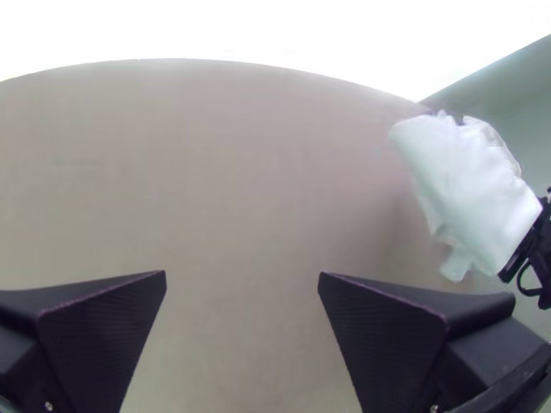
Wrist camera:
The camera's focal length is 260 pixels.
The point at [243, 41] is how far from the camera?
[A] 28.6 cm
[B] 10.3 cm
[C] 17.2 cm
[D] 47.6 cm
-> D
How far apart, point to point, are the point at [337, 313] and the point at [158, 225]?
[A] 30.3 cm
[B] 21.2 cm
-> B
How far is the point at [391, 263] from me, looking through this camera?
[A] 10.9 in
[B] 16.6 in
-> B
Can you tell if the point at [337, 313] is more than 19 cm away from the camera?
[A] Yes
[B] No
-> B
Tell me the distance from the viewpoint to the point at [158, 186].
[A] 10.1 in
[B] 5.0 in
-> A
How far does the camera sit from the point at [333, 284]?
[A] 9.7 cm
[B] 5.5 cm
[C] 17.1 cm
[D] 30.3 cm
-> A
